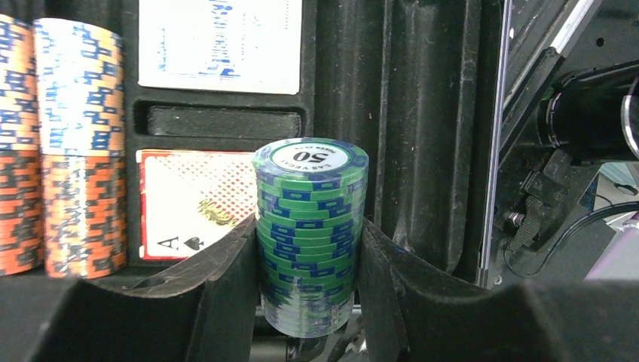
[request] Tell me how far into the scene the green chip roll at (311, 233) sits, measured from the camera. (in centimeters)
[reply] 10.6
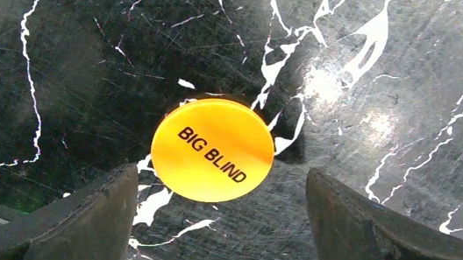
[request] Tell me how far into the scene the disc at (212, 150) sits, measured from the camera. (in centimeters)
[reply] 14.7
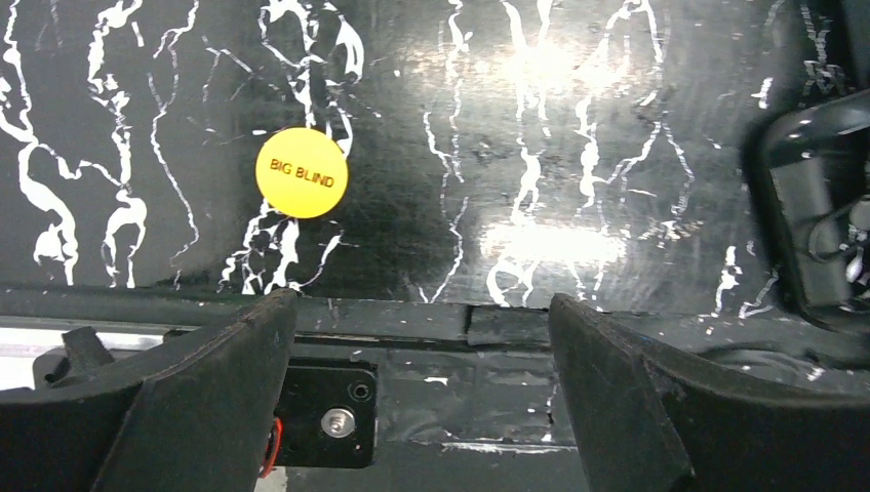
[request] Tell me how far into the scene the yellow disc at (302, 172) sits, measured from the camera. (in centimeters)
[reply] 23.6
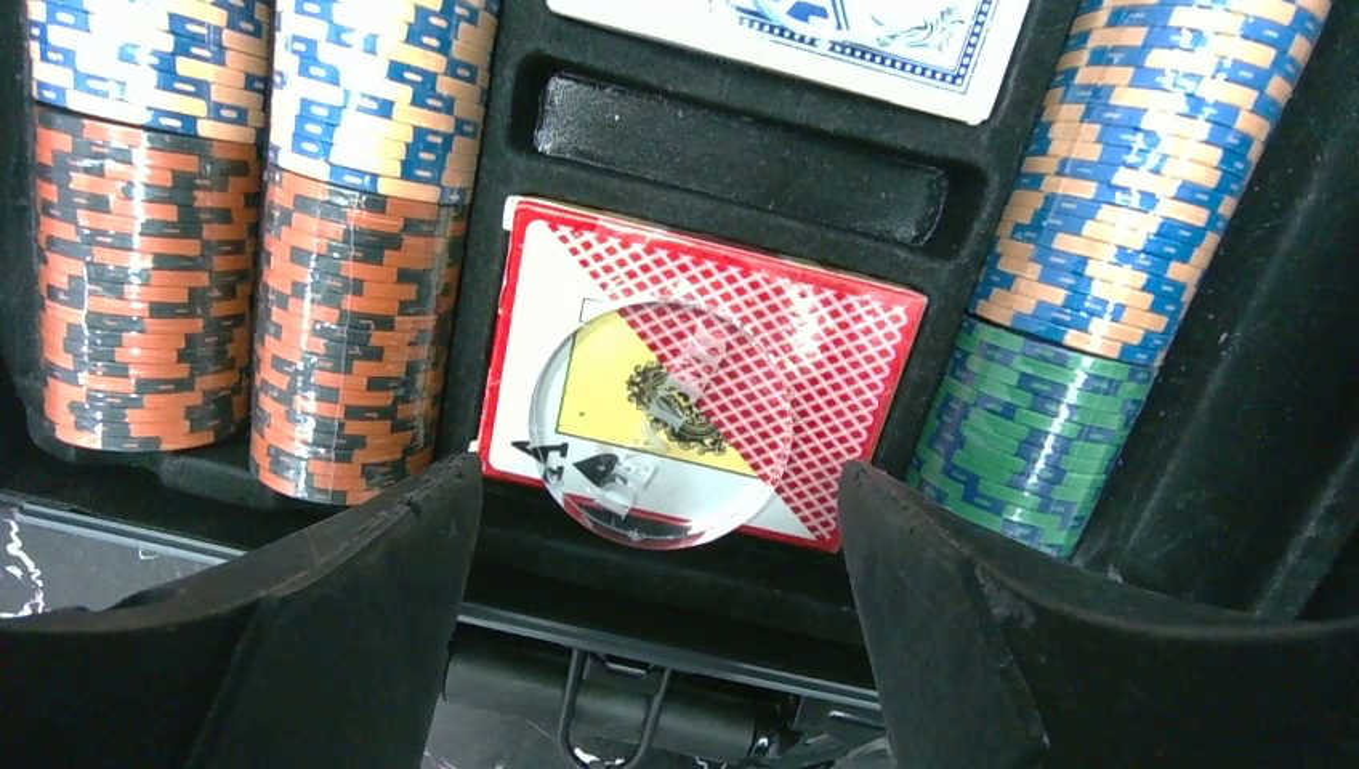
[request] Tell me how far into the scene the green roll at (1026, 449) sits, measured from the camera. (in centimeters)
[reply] 13.9
